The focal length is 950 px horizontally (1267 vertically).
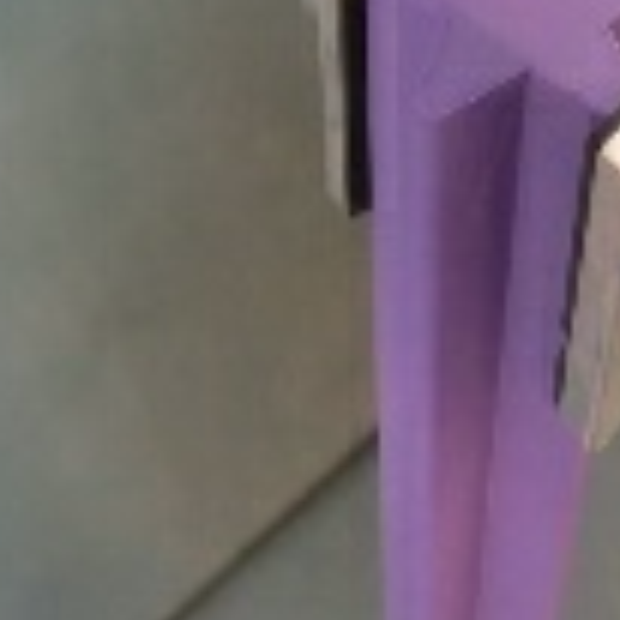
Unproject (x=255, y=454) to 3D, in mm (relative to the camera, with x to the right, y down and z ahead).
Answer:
(-20, 41, 359)

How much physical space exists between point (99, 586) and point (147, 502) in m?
0.027

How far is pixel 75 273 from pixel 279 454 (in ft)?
0.290

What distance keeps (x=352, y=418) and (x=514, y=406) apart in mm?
220

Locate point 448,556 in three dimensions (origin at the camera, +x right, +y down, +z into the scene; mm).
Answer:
(27, 36, 178)

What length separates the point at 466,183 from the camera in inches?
5.10

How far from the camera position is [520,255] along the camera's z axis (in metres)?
0.141

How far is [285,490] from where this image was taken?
364 mm

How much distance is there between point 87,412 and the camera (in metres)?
0.335

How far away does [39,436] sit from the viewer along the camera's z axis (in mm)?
328

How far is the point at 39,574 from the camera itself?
0.326 metres

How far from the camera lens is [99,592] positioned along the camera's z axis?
33.4cm

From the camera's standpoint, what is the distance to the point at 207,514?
35.1 centimetres

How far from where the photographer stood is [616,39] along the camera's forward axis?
0.430ft

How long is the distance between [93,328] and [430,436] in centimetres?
20.3

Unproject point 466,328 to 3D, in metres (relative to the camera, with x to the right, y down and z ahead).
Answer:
(0.024, 0.002, 0.145)

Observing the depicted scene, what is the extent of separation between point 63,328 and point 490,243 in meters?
0.224
